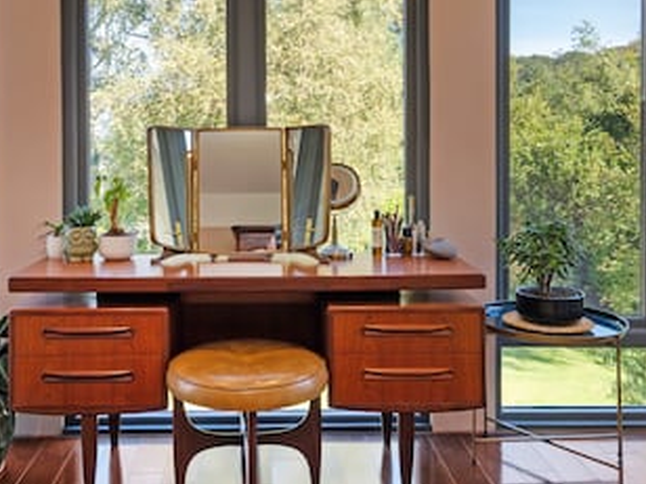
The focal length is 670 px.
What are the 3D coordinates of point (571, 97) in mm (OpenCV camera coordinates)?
(1169, -716, 3296)

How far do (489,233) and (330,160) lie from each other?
0.82 meters

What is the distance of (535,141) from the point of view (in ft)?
10.8

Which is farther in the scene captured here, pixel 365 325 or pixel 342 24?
pixel 342 24

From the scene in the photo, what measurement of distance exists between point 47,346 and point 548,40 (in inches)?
103

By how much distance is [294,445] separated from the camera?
8.58ft

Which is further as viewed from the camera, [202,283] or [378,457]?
[378,457]

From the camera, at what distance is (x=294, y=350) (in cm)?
260

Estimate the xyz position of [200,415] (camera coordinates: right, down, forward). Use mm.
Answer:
(-614, 815, 3295)

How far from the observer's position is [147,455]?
2952mm

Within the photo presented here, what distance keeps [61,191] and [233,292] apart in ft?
3.39

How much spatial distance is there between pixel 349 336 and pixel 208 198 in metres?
0.93

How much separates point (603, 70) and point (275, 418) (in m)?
2.27

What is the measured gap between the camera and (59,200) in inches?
117

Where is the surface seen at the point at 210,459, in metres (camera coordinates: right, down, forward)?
(-0.50, 0.91, 2.95)

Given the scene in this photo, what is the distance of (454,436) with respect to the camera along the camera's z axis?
3253 mm

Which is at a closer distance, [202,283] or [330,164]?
[202,283]

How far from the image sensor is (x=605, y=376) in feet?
11.5

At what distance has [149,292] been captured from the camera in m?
2.53

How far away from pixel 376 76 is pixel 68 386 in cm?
191

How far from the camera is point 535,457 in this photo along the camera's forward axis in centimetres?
310
